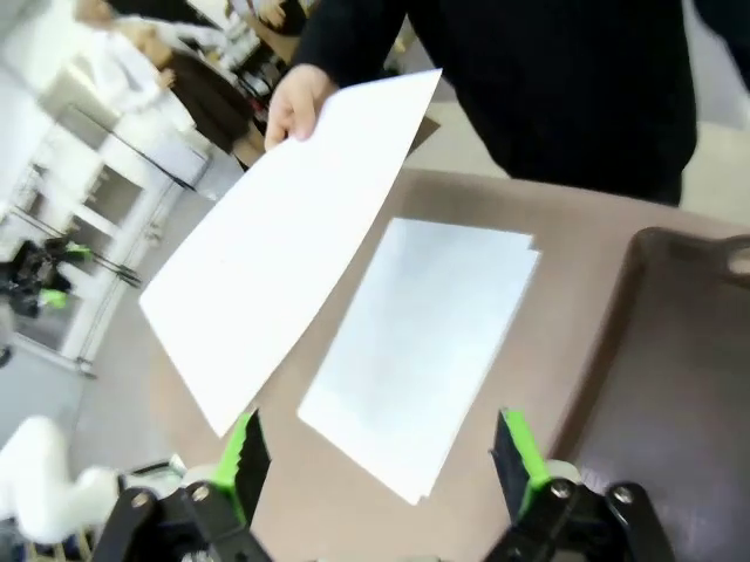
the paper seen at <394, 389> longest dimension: 30.5 cm
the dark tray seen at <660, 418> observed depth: 28.8 cm
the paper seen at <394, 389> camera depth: 46.7 cm
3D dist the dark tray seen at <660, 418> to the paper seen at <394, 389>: 28.1 cm
